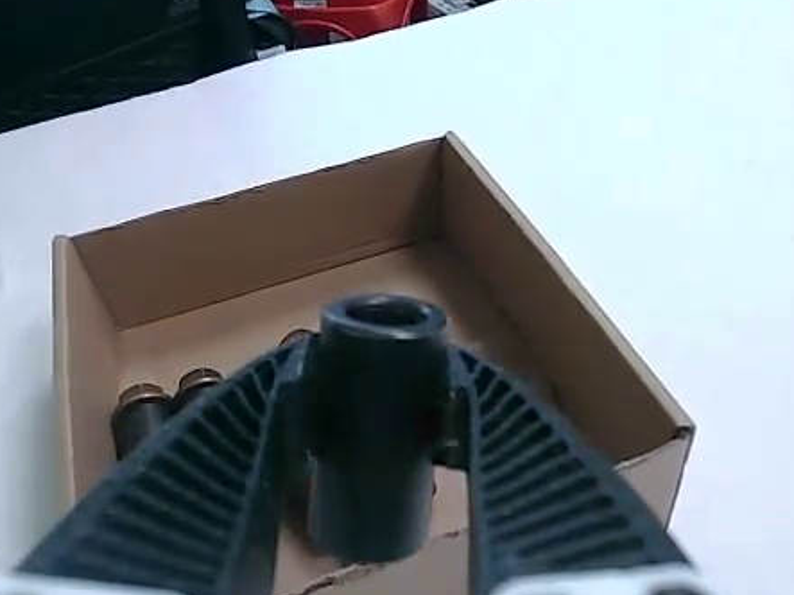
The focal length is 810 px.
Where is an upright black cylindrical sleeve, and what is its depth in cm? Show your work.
Position in the image: (373, 448)
Endpoints: (305, 429), (450, 429)
Apparent size = 450 - 305 = 145 px
Real size ≈ 2.3 cm
Distance = focal length · real size / apparent size = 810 · 2.3 / 145 = 12.8 cm
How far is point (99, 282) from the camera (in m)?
0.293
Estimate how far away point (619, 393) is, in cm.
22.7
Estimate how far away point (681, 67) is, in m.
0.428
